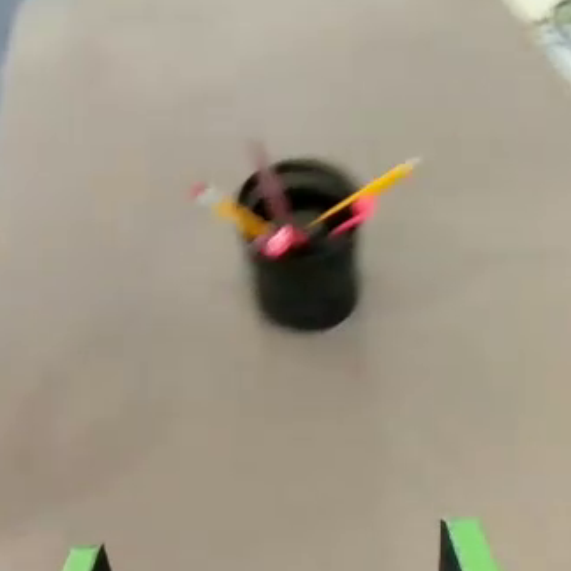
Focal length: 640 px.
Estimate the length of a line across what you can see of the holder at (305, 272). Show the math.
Actual size ≈ 12.2 cm
Edges: (299, 330), (304, 159)
Apparent size = √((304 - 299)² + (330 - 159)²) = 171 px
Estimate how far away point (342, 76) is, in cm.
58.4
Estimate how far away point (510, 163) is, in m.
0.52
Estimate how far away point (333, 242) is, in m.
0.38
